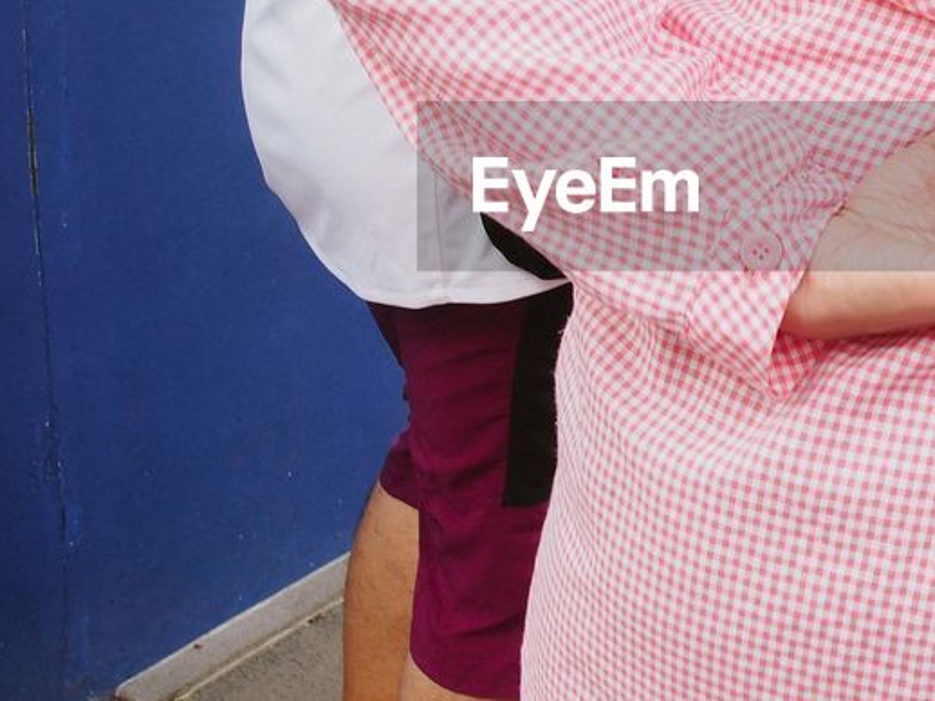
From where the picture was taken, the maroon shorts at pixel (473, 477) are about 1.45 m away.
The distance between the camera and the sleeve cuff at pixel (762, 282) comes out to 0.89 m.
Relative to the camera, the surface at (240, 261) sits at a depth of 2.12 m.
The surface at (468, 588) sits 1.46 m from the camera.
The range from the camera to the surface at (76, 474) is 1.96 m.
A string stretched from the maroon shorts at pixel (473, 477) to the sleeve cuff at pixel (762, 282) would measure 0.61 m.
